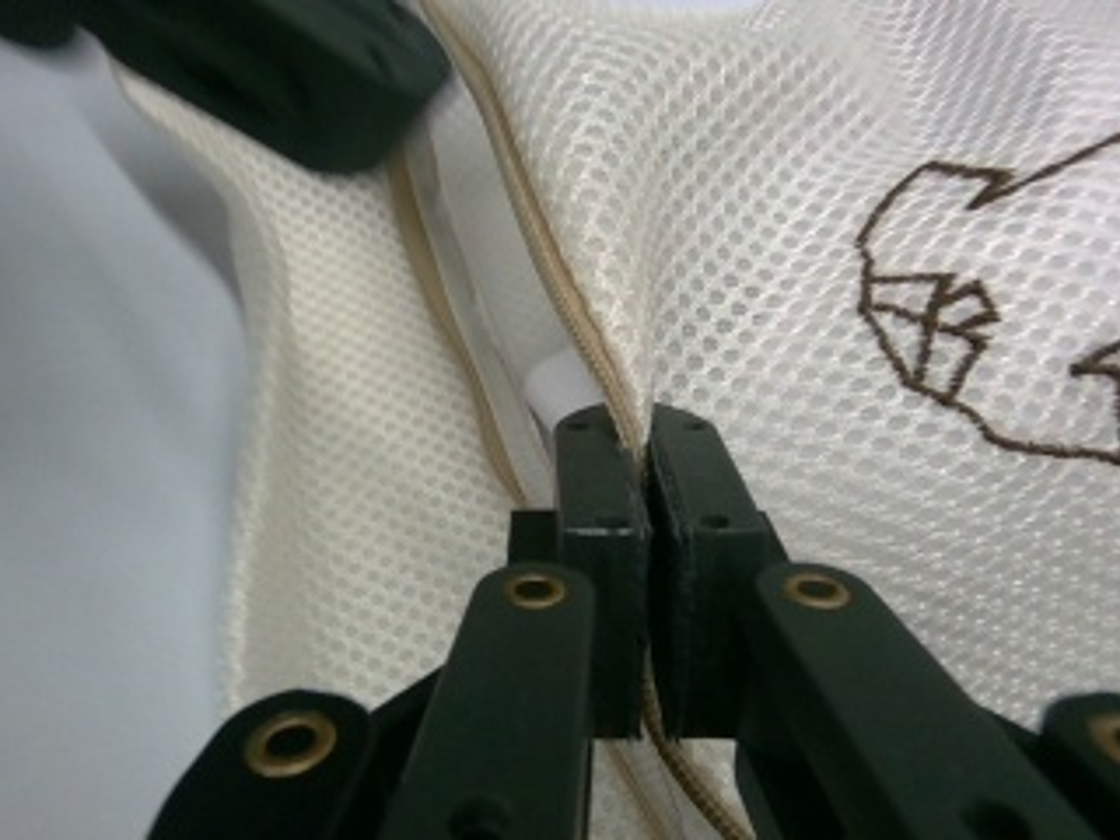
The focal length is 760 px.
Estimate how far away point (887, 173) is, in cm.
12.7
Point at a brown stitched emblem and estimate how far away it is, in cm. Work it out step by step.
Location: (946, 309)
Endpoints: (1045, 171), (1117, 463)
Size in pixels = sqrt((1117 - 1045)^2 + (463 - 171)^2) = 301 px
True size: about 4.5 cm
Distance from the camera = focal length * true size / size in pixels = 760 * 4.5 / 301 = 11.4 cm
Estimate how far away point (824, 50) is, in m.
0.14
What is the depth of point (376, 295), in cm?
14.5
